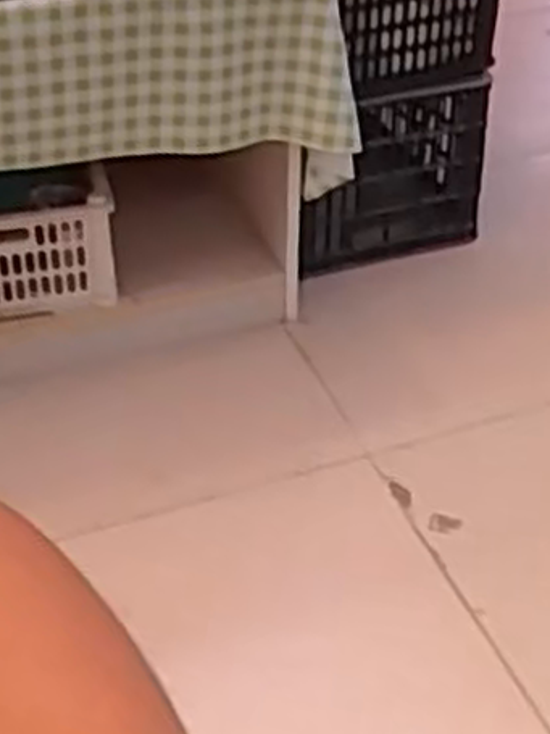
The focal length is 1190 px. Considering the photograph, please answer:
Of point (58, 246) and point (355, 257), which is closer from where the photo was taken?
point (58, 246)

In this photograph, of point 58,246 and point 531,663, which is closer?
point 531,663

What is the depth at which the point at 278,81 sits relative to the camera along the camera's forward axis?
55.36 inches

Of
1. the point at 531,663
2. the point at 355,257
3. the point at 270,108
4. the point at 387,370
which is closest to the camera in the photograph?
the point at 531,663

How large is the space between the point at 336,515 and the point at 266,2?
603mm

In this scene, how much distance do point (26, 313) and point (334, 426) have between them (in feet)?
1.40

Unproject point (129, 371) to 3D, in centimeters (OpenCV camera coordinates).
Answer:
(-19.4, 0.6, 159.6)

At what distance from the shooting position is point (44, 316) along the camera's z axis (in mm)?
1562

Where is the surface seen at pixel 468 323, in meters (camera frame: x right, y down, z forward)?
(0.271, -0.061, 1.669)

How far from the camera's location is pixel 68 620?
12.38 inches

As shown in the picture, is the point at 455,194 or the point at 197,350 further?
the point at 455,194

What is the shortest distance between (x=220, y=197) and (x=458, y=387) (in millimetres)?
407

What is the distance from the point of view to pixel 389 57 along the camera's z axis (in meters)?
1.65

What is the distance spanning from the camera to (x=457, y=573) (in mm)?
1360

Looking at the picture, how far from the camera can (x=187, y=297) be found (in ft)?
5.33

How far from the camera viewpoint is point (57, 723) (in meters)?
0.28

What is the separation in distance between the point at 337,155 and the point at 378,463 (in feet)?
1.27

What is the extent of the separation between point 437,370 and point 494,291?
228 mm

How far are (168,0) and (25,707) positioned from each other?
1142mm

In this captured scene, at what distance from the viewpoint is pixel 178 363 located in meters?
1.62

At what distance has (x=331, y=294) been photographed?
1.76m

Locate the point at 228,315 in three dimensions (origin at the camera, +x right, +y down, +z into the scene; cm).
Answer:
(-6.5, -7.2, 165.1)

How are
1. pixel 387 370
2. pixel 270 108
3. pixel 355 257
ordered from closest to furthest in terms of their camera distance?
pixel 270 108, pixel 387 370, pixel 355 257
